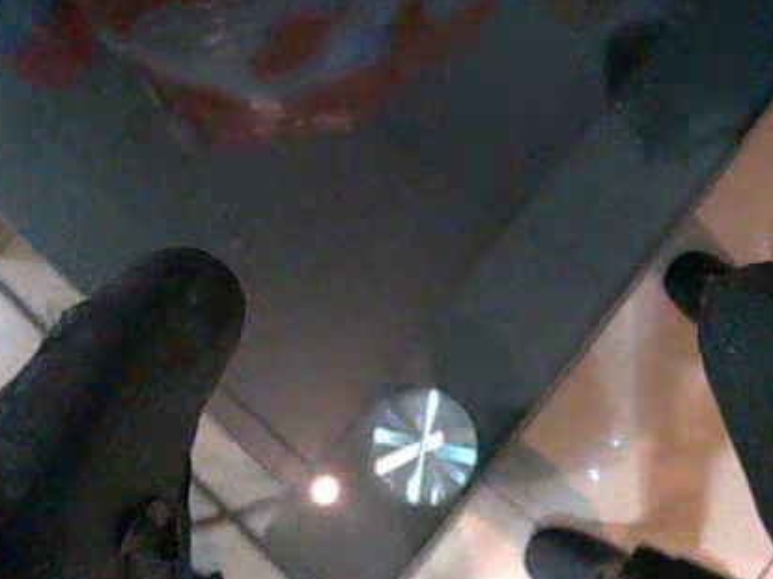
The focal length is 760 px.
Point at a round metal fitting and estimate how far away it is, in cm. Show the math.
Pixel: (424, 443)
Edge pixels: (422, 389), (422, 507)
Size in the image = 507 - 389 = 118 px
True size ≈ 3.2 cm
Depth = focal length * true size / size in the image = 760 * 3.2 / 118 = 20.6 cm
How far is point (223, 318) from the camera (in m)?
0.094
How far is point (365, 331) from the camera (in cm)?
23.3
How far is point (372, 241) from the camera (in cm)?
23.8
